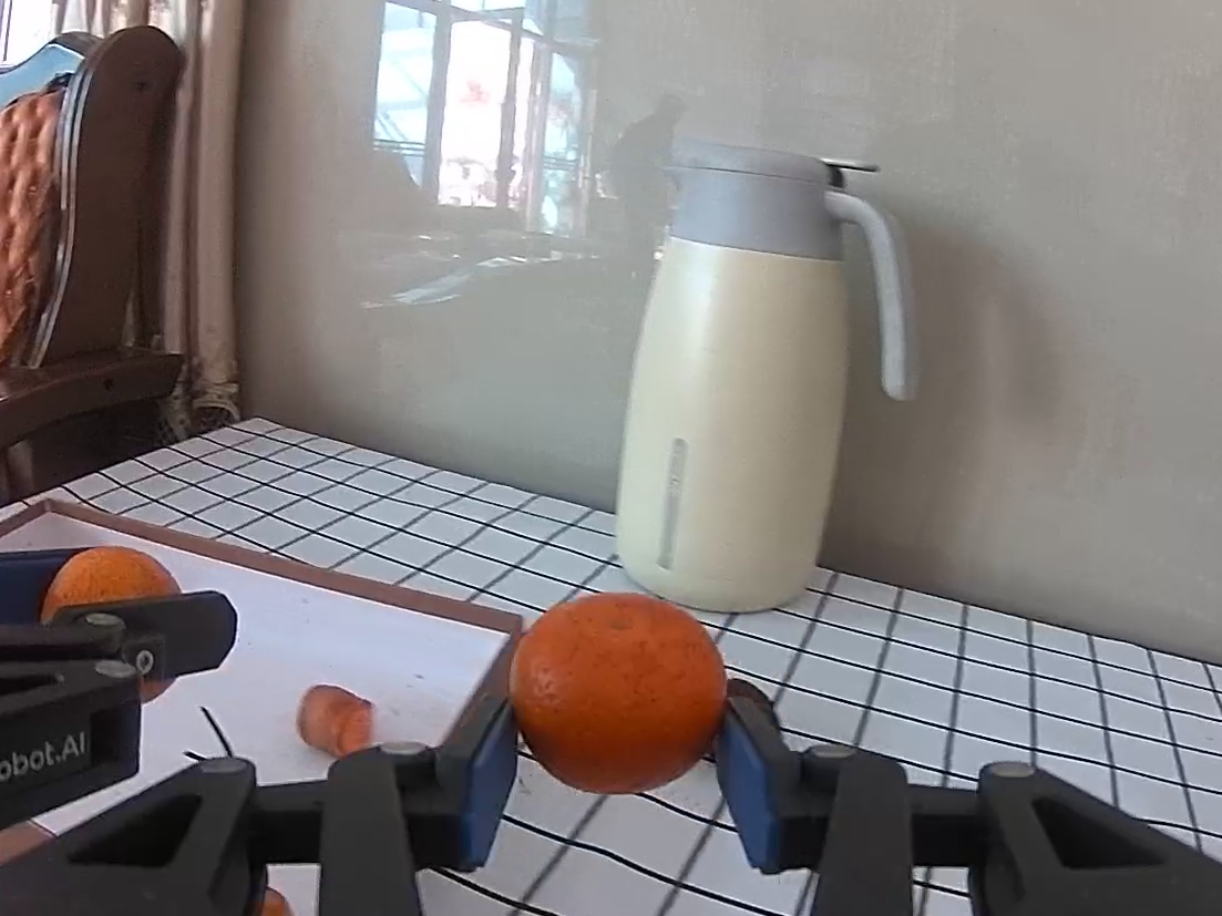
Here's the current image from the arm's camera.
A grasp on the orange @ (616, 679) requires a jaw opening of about 4 centimetres.
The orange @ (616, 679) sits 13 centimetres from the camera.
